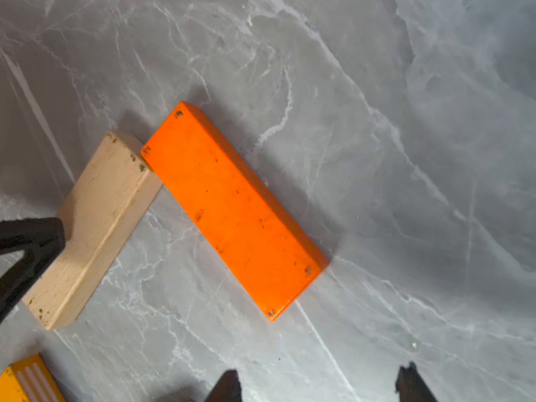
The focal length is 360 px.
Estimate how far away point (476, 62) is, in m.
0.14
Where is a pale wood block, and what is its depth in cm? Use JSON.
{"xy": [111, 197], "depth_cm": 16.1}
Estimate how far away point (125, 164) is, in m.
0.16
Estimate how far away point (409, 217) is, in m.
0.14
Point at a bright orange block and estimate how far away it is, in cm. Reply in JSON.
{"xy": [270, 254], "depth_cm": 14.0}
